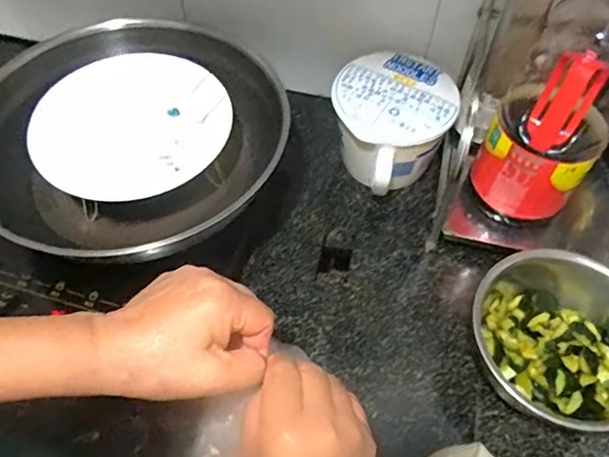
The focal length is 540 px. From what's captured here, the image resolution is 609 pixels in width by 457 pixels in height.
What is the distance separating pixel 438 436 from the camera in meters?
0.53

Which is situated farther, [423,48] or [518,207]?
[423,48]

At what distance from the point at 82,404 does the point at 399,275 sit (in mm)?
377

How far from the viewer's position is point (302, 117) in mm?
772

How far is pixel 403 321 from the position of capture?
23.53 inches

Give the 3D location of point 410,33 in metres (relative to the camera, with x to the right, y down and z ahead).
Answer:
(0.137, -0.252, 0.696)

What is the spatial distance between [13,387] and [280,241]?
0.38 m

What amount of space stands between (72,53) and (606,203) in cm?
71.7

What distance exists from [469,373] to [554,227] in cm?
32.5

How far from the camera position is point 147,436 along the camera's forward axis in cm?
37.6

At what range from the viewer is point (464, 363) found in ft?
1.87

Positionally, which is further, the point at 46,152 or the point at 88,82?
the point at 88,82

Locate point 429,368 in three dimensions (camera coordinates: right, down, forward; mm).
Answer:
(132, 147, 567)

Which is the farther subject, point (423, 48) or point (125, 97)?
point (423, 48)

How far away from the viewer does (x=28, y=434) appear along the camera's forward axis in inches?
13.84

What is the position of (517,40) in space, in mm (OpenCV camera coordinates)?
(236, -208, 596)

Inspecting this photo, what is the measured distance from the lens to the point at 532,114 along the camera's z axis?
0.53 m

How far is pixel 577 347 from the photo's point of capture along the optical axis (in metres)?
0.54

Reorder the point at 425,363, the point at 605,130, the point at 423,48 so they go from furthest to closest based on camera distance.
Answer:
the point at 423,48 → the point at 425,363 → the point at 605,130

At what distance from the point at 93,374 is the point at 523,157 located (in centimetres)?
44.6

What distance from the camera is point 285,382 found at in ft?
1.07

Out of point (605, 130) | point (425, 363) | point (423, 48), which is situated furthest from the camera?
point (423, 48)

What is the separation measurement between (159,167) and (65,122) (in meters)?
0.12
